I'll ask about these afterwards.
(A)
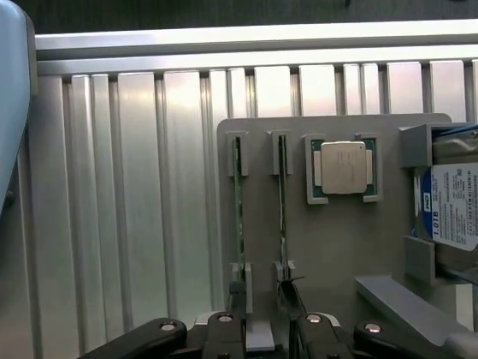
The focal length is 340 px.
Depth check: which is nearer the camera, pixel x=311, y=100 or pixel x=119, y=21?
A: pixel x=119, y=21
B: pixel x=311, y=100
B

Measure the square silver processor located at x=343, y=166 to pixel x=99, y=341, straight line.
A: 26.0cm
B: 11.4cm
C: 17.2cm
A

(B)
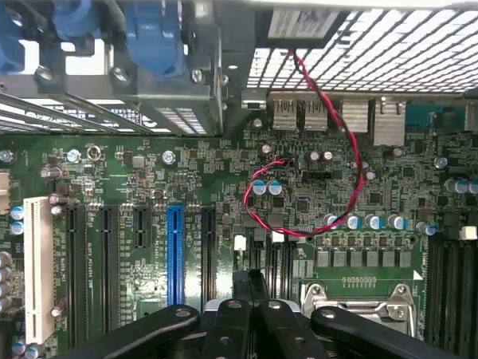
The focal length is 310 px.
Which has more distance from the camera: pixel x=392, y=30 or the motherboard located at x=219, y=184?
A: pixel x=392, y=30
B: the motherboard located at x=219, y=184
B

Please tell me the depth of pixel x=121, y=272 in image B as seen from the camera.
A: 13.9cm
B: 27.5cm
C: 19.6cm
C

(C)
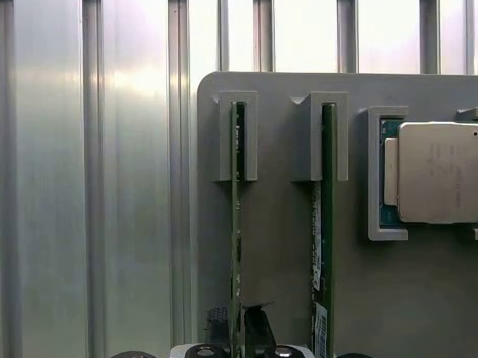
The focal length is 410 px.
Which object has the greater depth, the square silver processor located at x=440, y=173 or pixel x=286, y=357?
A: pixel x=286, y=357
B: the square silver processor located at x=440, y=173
B

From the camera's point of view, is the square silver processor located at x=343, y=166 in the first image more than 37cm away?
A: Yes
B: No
B

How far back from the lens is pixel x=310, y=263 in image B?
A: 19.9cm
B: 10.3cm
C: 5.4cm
A

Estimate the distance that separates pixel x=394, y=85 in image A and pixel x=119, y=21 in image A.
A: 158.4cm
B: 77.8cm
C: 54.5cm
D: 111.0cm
D

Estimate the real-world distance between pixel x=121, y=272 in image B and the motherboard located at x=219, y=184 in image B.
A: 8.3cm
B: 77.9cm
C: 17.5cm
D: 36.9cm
A

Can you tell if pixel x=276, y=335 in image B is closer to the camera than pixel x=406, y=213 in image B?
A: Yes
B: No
A

